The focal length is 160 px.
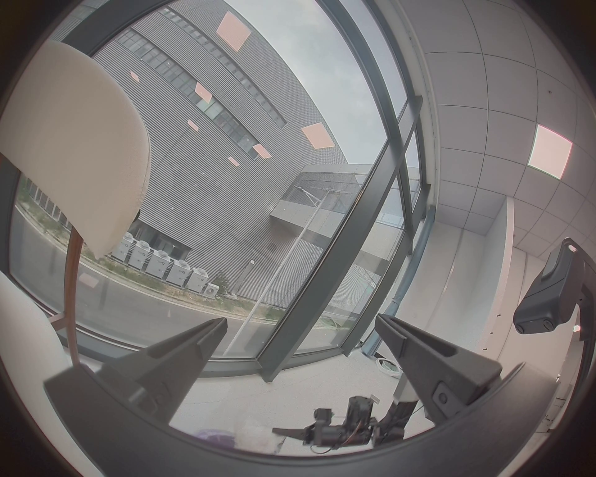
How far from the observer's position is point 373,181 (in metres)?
1.026

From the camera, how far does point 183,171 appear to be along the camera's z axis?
0.425 m

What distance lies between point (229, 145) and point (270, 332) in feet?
3.189

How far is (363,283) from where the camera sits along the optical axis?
156.7 cm

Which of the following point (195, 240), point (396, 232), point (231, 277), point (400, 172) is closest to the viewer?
point (195, 240)

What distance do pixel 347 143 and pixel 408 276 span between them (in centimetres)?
268.5

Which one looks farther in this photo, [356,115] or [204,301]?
[356,115]

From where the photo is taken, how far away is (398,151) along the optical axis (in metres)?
1.034

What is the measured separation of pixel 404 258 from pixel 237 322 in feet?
7.381

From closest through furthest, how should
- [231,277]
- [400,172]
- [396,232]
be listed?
[231,277] → [400,172] → [396,232]

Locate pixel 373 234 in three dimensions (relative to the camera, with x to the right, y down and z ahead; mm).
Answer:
(680, -43, 1356)

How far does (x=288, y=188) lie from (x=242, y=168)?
226mm

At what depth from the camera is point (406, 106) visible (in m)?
1.209

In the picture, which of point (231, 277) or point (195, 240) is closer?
point (195, 240)

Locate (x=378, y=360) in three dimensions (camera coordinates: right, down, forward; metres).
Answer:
(1.341, 2.032, 2.107)

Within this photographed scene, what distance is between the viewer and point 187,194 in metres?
0.457

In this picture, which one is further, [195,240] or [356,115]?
[356,115]

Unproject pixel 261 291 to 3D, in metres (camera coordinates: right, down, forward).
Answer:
(-0.182, 0.260, 0.765)

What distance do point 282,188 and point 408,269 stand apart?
2935 mm

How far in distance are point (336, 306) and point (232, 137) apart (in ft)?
4.543

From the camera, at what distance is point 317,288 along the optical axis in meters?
0.891

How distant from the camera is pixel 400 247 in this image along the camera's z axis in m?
2.090

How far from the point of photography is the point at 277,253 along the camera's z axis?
768mm
